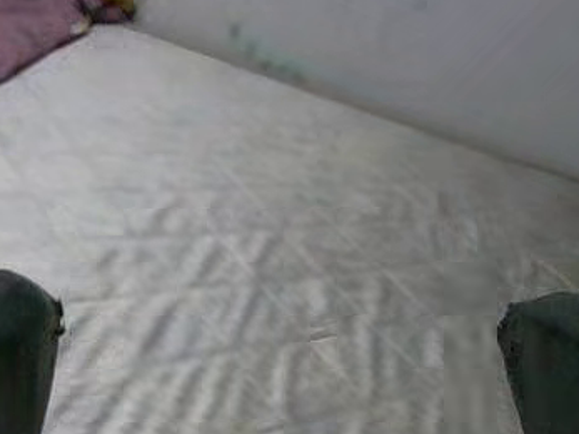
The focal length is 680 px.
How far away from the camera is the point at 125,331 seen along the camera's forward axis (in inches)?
24.31

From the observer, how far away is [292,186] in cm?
96.7

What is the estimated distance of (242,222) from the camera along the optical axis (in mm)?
844

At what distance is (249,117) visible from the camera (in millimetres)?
1125

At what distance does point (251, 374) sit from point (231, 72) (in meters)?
0.770

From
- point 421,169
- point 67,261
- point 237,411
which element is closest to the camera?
point 237,411

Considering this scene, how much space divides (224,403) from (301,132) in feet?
2.066

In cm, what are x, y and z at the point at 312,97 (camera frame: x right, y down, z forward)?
(3.9, -21.4, 128.4)

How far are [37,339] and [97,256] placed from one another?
0.636 meters

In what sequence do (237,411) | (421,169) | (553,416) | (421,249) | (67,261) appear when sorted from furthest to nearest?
(421,169) > (421,249) > (67,261) > (237,411) > (553,416)

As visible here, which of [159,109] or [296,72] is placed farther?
[296,72]

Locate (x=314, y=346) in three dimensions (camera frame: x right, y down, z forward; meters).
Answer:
(0.024, 0.131, 0.686)

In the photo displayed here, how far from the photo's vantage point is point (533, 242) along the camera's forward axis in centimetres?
104.0

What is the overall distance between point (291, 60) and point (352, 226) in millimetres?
511

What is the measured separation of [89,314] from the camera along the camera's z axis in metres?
0.620

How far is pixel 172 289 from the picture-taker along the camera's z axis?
0.690 m

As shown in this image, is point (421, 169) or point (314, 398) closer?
point (314, 398)

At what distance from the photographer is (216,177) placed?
0.919 metres

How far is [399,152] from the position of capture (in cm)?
118.3

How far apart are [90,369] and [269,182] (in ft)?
1.470

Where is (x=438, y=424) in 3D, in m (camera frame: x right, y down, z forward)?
(0.140, 0.198, 0.649)

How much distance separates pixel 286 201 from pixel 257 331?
282 millimetres

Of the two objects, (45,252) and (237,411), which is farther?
(45,252)
